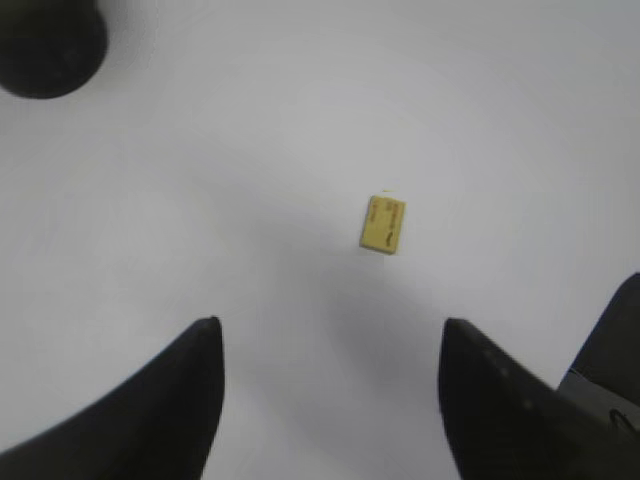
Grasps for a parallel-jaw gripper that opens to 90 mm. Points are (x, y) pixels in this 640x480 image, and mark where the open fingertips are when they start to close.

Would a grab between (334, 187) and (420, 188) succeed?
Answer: No

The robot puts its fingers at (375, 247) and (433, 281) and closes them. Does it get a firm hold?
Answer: No

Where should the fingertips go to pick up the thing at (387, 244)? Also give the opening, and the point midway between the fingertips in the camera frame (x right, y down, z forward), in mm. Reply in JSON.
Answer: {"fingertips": [[346, 217], [415, 235]], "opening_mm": 43, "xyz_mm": [37, 2, 299]}

